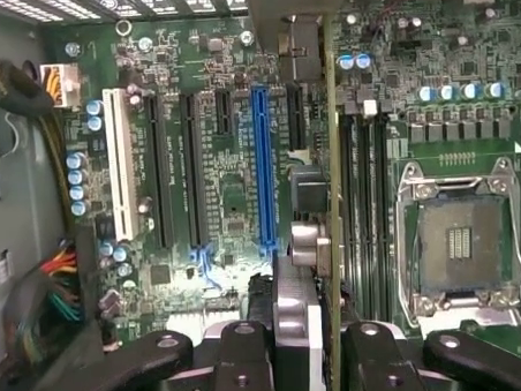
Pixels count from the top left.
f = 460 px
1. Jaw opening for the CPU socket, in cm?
7.5
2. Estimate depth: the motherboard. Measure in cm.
25.5
